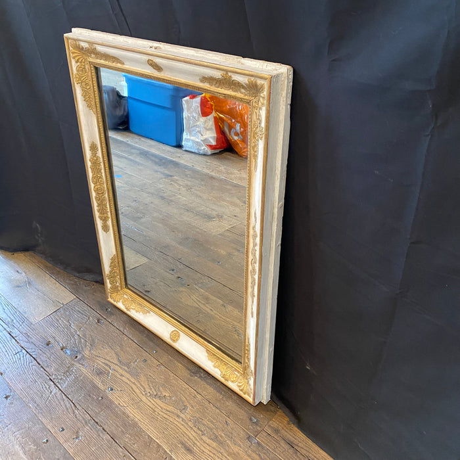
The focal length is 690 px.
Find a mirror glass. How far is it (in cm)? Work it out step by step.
Position in the image: (181, 200)
Edges: (154, 80), (225, 352)
Span in the image = √((225 - 154)² + (352 - 80)²) = 281 px
Real span ≈ 68.0 cm
Distance from the camera = focal length · real span / span in the image = 690 · 68.0 / 281 = 167.0 cm
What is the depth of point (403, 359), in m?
1.295
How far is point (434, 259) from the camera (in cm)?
119.4
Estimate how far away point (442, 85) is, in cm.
110.9
